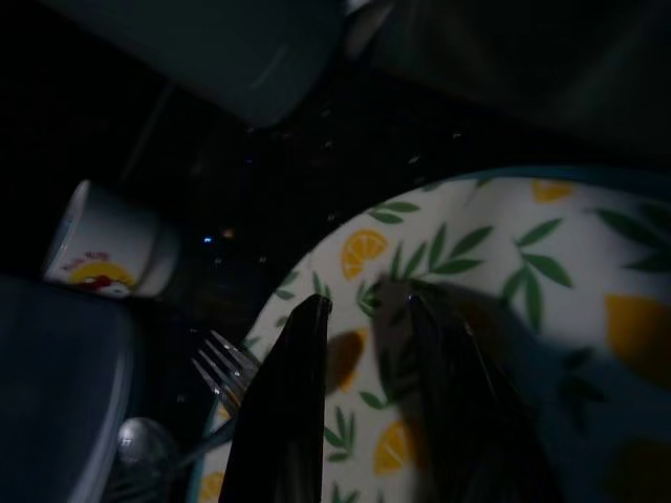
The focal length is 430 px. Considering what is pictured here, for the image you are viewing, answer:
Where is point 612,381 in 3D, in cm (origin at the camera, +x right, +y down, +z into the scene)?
(5.3, 2.6, 8.2)

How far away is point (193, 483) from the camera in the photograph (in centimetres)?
17.9

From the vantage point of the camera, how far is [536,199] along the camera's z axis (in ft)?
0.346

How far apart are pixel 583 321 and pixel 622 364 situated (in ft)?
0.035

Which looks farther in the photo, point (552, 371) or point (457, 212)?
point (457, 212)

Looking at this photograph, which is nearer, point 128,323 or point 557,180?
point 557,180

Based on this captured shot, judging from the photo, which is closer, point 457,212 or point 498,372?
point 498,372

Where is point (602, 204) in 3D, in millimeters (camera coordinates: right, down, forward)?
(59, -10, 95)

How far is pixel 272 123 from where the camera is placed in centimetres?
26.6

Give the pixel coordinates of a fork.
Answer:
(226,367)

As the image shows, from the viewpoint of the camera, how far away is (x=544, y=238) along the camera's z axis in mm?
101

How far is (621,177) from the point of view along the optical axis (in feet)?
0.319

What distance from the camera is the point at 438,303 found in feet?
0.338

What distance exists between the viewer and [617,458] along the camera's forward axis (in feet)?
0.272

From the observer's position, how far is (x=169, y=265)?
0.313 m

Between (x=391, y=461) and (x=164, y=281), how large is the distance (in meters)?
0.242

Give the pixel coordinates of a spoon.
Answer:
[142,451]

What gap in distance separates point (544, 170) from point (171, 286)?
26.1 centimetres

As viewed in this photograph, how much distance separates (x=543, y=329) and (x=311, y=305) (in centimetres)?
5.3
